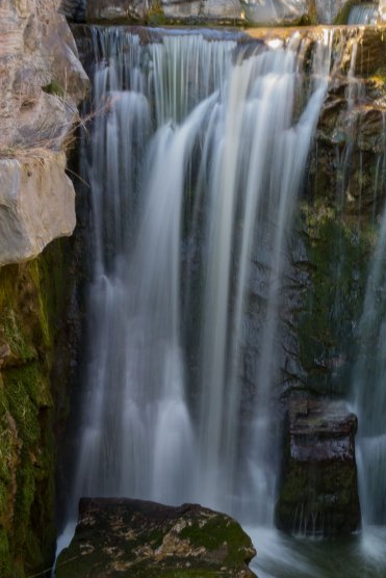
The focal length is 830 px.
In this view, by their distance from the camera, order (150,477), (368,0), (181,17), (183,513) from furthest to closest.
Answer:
(368,0)
(181,17)
(150,477)
(183,513)

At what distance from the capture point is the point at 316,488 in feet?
27.0

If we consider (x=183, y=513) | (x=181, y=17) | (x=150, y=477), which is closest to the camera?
(x=183, y=513)

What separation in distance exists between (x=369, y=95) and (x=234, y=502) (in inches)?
183

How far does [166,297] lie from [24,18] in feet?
10.4

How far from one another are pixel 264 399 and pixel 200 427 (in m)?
0.78

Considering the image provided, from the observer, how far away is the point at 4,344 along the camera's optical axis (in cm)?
602

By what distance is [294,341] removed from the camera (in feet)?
30.1

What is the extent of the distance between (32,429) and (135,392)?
2491mm

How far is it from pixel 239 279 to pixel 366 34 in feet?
10.0

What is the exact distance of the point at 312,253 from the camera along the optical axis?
9.22 metres

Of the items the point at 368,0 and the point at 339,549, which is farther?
the point at 368,0

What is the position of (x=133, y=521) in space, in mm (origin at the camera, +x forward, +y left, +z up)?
(7131, 521, -2029)

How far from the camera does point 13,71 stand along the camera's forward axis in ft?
23.3

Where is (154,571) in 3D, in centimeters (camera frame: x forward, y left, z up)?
(639, 31, -222)

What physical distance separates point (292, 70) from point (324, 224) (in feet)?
5.77

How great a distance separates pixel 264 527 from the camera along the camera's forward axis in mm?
8422

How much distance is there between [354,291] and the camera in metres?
9.13

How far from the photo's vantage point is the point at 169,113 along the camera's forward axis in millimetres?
9556

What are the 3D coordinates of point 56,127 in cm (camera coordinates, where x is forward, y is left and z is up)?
(722, 114, 135)

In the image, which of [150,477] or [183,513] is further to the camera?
[150,477]

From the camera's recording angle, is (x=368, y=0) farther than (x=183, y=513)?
Yes

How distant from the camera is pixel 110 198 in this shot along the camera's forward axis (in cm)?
926
